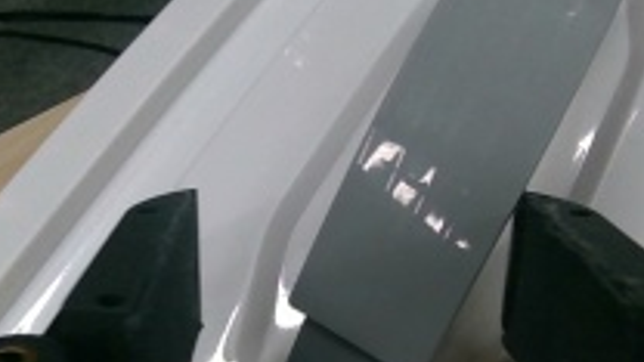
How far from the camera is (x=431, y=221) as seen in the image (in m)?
0.12

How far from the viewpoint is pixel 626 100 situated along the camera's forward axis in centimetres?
19.6

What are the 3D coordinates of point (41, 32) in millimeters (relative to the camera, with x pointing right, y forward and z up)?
(-577, 1373, 305)

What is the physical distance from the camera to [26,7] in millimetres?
1427

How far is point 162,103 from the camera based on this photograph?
214 millimetres

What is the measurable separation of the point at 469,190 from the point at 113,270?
61mm

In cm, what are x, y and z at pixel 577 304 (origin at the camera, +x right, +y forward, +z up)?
(3.2, 8.4, -1.5)

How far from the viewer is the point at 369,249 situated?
0.419 ft

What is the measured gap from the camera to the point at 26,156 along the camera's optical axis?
0.33 metres

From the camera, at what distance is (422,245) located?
0.12 meters

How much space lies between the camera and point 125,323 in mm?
72

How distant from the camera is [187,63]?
219mm

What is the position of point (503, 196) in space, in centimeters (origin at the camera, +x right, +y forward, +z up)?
(2.9, 10.8, -0.3)

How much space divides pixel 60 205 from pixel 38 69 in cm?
123.7

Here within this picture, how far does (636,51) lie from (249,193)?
0.12 m
